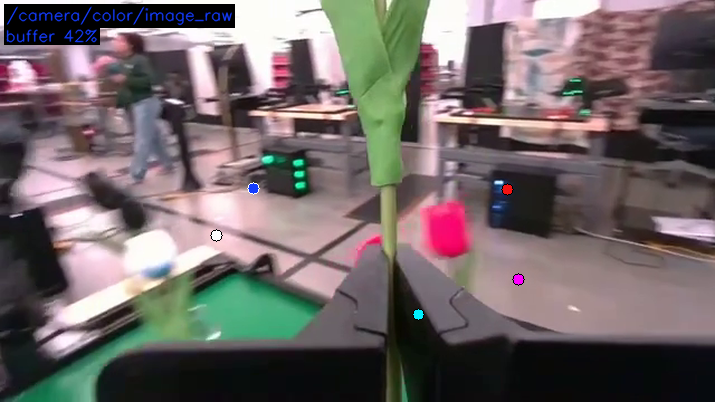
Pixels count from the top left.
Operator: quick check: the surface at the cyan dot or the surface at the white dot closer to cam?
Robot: The surface at the cyan dot
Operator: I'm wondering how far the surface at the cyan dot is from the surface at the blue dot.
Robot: 13.4 feet
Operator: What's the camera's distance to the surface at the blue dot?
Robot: 13.1 feet
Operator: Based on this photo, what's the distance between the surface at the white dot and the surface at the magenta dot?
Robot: 7.4 feet
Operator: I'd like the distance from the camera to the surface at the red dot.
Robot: 9.3 feet
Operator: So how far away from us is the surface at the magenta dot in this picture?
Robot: 7.3 feet
